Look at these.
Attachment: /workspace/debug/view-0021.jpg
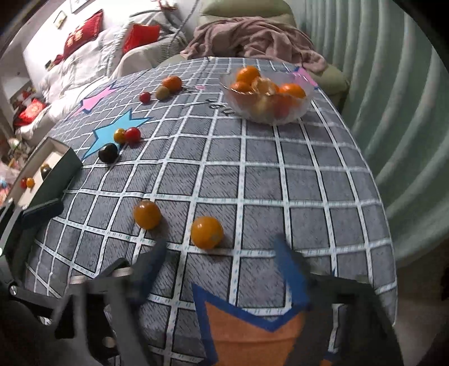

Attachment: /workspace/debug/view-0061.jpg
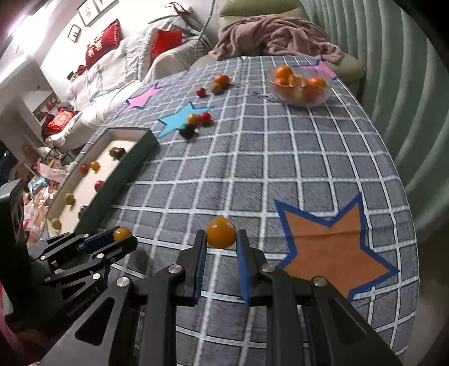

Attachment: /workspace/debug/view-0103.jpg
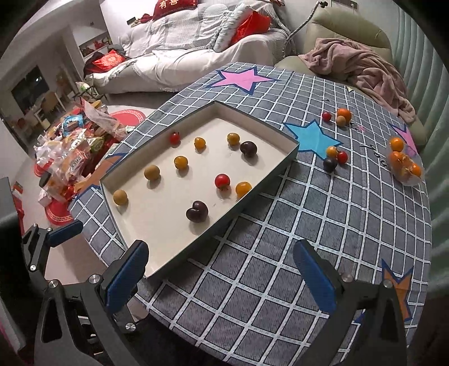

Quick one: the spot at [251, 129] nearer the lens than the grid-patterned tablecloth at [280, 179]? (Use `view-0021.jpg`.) No.
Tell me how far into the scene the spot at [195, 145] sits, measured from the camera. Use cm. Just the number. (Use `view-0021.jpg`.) 18.8
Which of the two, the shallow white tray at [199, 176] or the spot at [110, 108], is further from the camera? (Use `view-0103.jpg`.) spot at [110, 108]
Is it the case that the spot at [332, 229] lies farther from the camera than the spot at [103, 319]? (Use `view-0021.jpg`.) Yes.
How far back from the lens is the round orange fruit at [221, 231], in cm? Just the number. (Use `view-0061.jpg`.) 11.5
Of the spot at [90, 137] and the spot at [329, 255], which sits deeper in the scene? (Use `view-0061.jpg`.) spot at [90, 137]
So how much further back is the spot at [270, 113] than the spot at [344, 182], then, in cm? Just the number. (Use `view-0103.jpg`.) 11.1
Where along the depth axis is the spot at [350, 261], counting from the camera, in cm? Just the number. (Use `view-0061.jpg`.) 11.9
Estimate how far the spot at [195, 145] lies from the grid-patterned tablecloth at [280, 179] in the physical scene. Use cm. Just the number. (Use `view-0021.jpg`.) 10.0
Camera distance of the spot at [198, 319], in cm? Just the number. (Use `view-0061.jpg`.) 12.8
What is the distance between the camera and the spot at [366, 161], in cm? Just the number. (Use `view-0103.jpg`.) 25.1
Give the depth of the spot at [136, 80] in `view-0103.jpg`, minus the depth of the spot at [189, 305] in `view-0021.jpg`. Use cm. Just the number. 125.6
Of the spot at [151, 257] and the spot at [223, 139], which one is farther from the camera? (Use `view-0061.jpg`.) spot at [223, 139]
